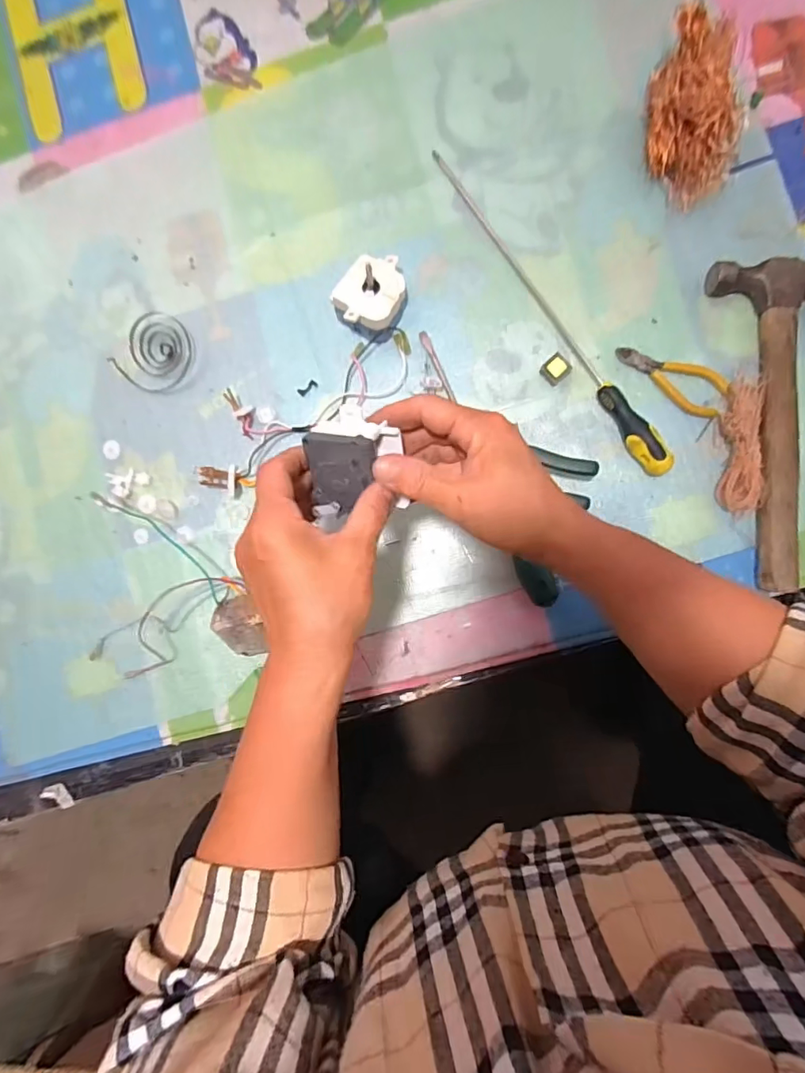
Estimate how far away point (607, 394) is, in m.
0.466
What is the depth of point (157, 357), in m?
0.522
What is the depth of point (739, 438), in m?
0.439
